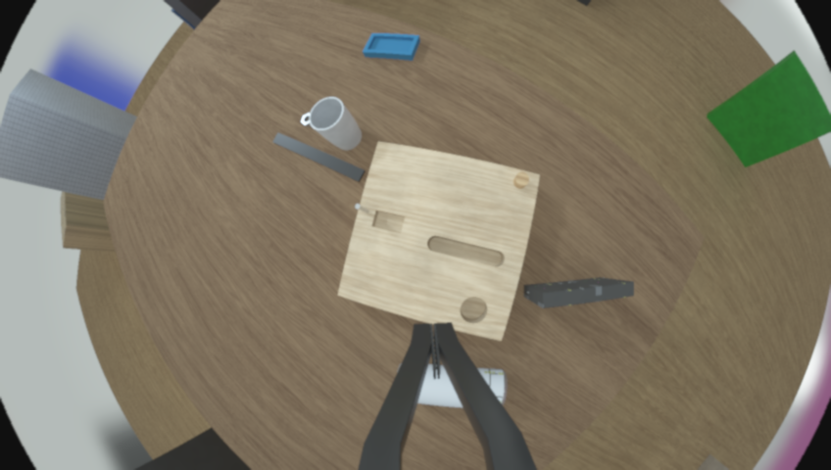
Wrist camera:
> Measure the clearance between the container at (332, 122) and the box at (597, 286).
approx. 30 centimeters
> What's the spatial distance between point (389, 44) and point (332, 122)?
approx. 18 centimeters
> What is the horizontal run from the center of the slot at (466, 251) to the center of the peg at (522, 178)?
approx. 11 centimeters
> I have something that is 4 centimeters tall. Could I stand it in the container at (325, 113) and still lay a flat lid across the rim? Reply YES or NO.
YES
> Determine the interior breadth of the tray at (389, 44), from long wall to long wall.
approx. 3 centimeters
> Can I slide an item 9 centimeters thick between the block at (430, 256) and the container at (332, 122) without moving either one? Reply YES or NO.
NO
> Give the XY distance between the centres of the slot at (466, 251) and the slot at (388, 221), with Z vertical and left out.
approx. 10 centimeters
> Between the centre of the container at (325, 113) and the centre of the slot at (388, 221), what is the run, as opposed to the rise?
approx. 15 centimeters
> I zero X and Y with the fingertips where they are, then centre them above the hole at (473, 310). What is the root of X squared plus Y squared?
approx. 4 centimeters
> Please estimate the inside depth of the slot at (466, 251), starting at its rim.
approx. 3 centimeters
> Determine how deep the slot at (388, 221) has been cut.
approx. 1 centimeter
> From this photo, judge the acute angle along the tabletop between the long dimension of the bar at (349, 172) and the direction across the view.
approx. 28 degrees
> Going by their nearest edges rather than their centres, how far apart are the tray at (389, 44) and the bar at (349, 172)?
approx. 18 centimeters
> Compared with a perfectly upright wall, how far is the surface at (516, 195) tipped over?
approx. 90 degrees
